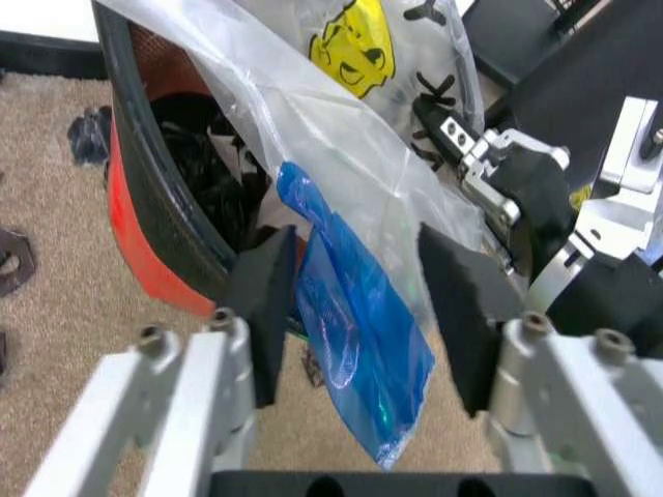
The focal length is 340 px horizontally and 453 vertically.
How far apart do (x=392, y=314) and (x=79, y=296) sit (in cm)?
42.7

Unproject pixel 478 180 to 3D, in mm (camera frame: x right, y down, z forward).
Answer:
(91, -33, 206)

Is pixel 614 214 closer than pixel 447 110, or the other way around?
pixel 614 214

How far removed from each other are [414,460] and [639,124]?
0.52m

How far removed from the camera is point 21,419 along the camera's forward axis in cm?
35.8

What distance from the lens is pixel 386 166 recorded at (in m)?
0.15

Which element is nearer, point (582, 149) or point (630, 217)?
point (630, 217)

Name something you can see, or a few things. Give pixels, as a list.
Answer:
- trash bin (155,198)

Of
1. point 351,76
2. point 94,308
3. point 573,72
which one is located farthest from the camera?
point 573,72

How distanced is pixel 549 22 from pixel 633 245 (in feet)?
4.83

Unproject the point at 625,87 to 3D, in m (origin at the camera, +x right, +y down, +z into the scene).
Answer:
(0.513, -0.217, 0.584)

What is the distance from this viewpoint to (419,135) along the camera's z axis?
10.28 inches

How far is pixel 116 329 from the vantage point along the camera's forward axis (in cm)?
42.4

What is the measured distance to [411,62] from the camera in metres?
0.24

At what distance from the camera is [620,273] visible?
0.559ft

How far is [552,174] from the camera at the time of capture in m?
0.18

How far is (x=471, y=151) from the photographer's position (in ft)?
0.72

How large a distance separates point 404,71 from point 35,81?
50.1cm
